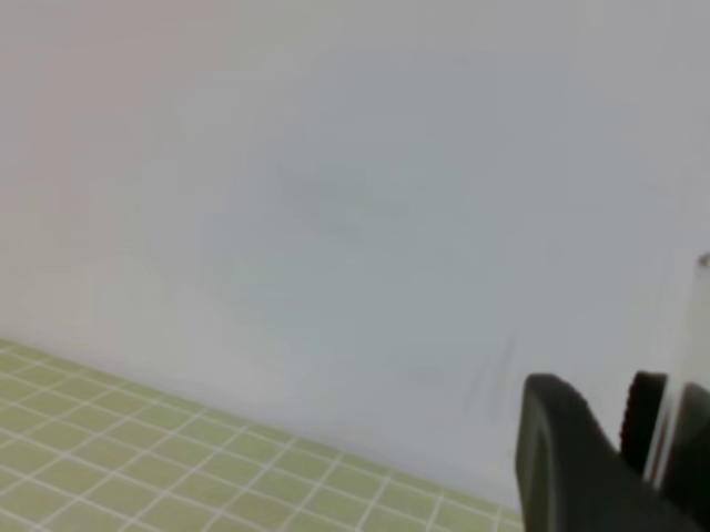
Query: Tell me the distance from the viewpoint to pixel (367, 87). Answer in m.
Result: 0.544 metres
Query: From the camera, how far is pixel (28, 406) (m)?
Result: 0.617 metres
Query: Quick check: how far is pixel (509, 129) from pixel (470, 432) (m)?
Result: 0.257 metres
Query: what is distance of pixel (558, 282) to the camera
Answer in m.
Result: 0.530 metres
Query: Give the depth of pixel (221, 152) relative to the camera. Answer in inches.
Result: 23.8 inches
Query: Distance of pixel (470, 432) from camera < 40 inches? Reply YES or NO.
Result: YES
